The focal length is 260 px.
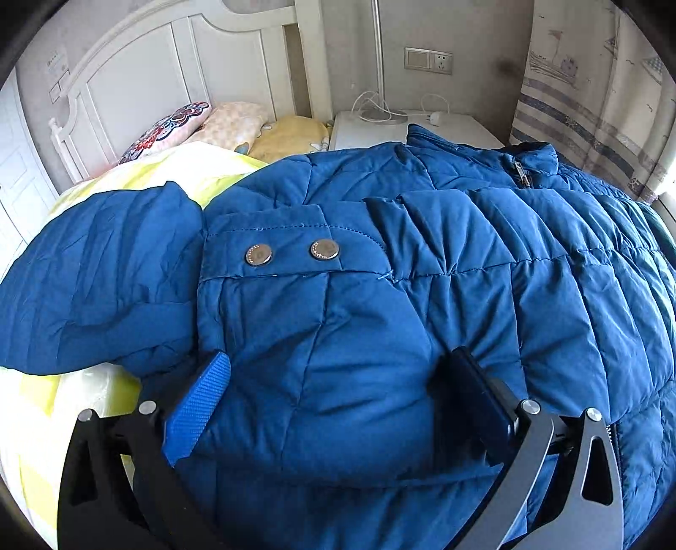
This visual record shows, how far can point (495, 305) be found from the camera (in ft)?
0.37

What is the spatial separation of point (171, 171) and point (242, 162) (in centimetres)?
8.7

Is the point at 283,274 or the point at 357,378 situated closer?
the point at 357,378

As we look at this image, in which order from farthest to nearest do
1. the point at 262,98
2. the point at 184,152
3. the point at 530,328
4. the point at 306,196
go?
the point at 262,98
the point at 184,152
the point at 306,196
the point at 530,328

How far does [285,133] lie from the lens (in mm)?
675

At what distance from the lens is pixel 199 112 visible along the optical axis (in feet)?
1.92

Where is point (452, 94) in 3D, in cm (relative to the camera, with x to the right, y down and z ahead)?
(40.5, -66.4, 69.2)

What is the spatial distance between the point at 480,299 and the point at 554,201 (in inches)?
4.85

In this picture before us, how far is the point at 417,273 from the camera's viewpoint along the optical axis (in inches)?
4.86

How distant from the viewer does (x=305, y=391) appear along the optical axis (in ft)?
0.32

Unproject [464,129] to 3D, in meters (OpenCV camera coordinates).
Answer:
(0.388, -0.466, 0.640)

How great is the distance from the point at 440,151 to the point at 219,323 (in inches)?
9.10

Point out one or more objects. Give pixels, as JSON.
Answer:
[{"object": "white nightstand", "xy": [402, 127]}, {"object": "striped curtain", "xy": [592, 106]}, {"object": "white headboard", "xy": [169, 72]}]

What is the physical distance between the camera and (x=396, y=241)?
0.429 ft

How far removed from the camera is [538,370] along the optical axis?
0.322ft

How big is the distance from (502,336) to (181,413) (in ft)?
0.46

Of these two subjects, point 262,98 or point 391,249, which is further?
point 262,98

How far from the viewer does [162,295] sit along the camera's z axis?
0.13 metres
